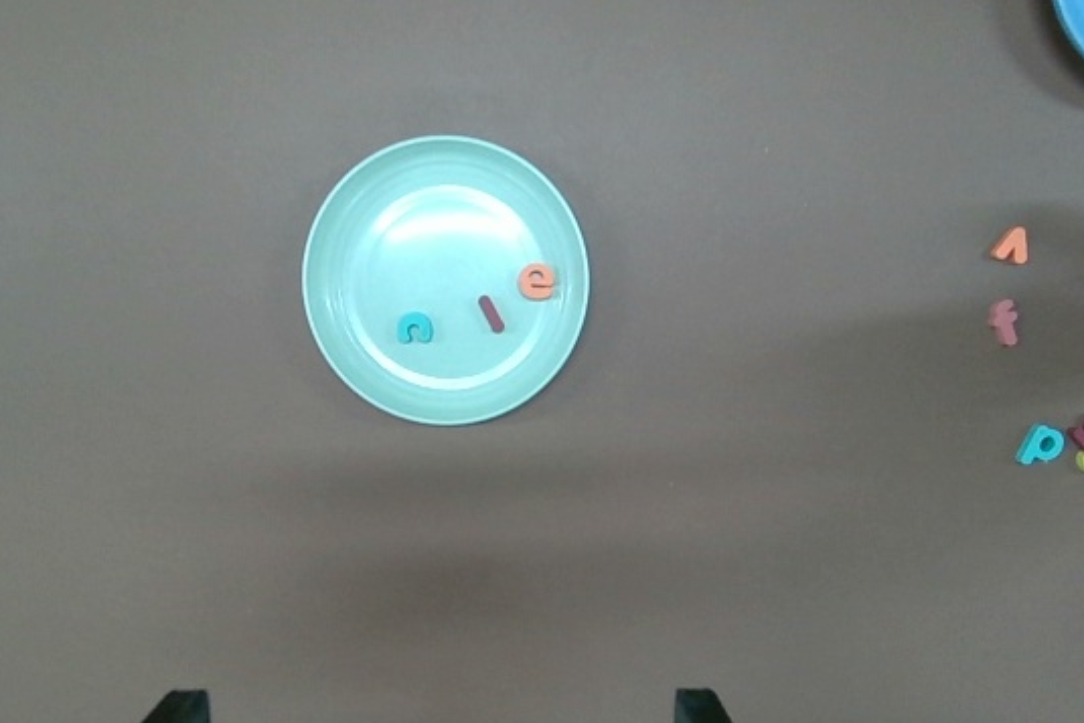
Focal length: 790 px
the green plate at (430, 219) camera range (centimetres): 55.2
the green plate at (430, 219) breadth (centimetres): 20.0
